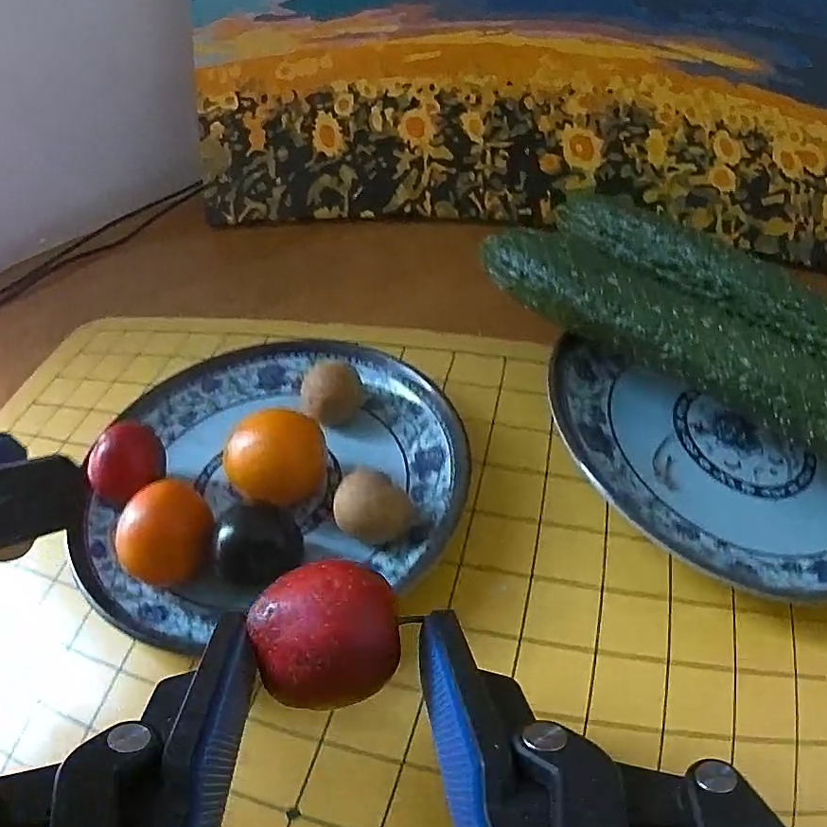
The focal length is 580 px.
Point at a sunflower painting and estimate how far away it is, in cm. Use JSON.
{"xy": [483, 31], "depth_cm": 28.9}
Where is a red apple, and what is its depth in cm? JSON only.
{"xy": [127, 459], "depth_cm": 19.6}
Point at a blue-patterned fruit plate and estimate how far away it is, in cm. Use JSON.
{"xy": [736, 501], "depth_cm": 17.4}
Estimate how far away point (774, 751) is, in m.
0.120
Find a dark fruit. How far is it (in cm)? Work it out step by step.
Location: (321, 629)
Endpoints: (257, 657), (396, 612)
Span in the image = sqrt((396 - 257)^2 + (657 - 612)^2) = 146 px
Physical span: about 2.8 cm
Distance = focal length * physical span / span in the image = 580 * 2.8 / 146 = 11.1 cm
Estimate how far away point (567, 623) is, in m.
0.163
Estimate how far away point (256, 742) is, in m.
0.152
